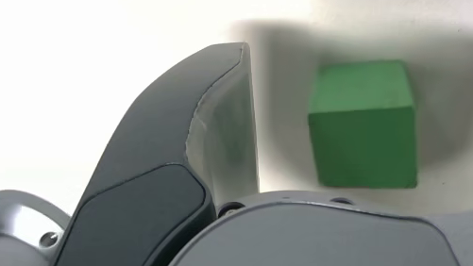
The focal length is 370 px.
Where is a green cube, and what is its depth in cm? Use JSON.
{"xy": [363, 127], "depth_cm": 14.3}
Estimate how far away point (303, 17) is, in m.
0.167
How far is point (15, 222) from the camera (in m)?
0.281
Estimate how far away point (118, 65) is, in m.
0.207
